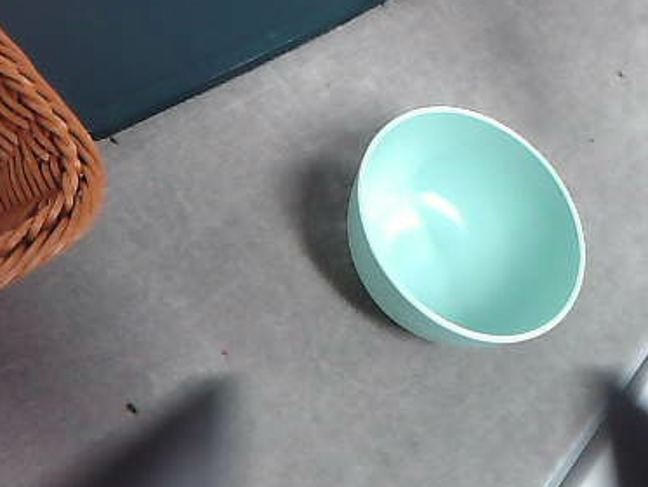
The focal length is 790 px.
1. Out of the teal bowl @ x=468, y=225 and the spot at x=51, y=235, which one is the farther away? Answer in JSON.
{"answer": "teal bowl @ x=468, y=225"}
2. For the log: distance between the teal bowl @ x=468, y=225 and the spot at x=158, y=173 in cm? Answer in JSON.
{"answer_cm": 15.9}
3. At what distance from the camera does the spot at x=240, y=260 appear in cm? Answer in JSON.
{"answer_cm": 36.9}
